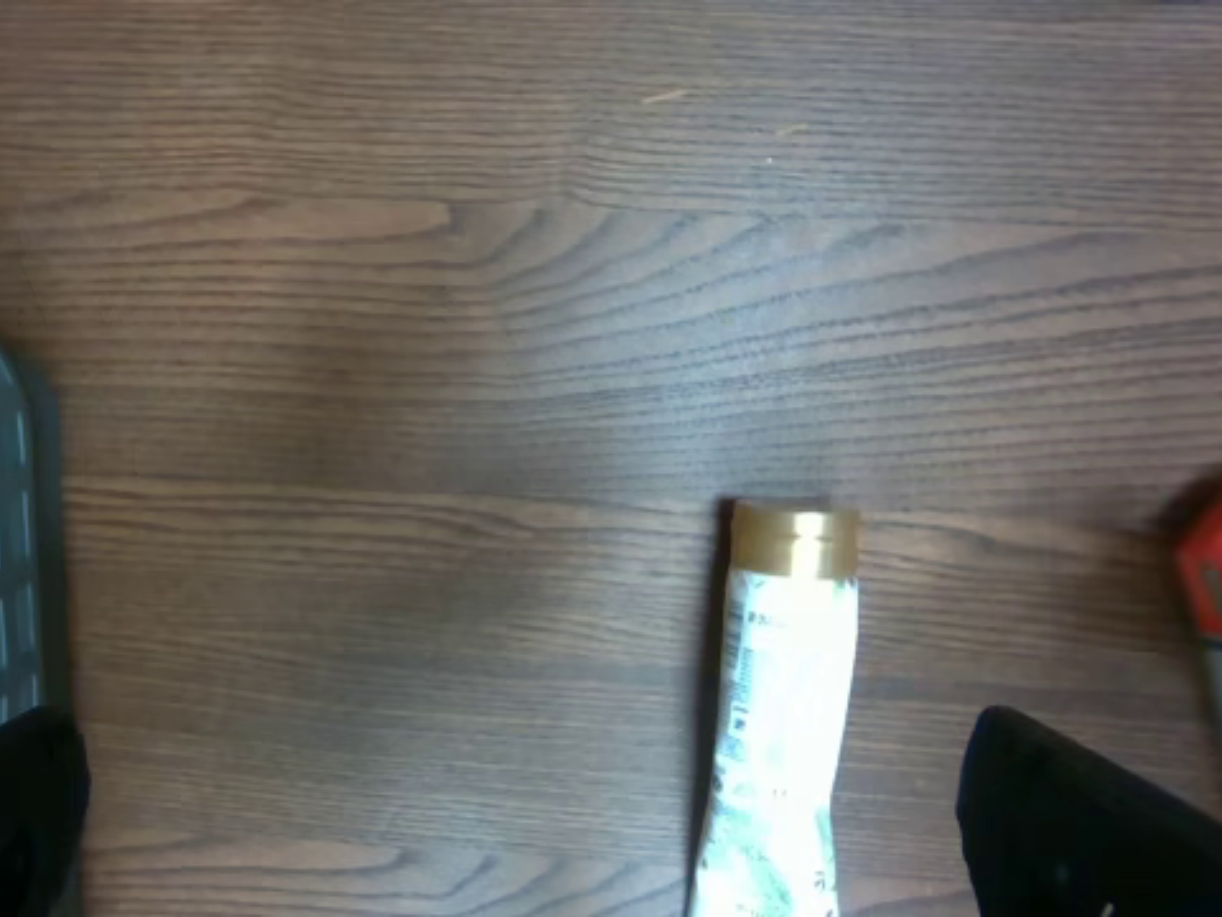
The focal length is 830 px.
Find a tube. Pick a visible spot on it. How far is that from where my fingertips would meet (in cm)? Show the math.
Where the fingertips would meet: at (502, 753), depth ~ 9.5 cm
Tube: at (765, 874), depth ~ 32.4 cm
Ahead = object depth - fingertip depth = 32.4 - 9.5 = 22.9 cm
Right of the fingertips ~ 10.1 cm
Down from the fingertips ~ 12.9 cm
Distance = sqrt(ahead**2 + right**2 + down**2) = sqrt(22.9**2 + 10.1**2 + 12.9**2) = 28.2 cm
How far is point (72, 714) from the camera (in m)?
0.377
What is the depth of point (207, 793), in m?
0.380
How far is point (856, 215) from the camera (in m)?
0.347
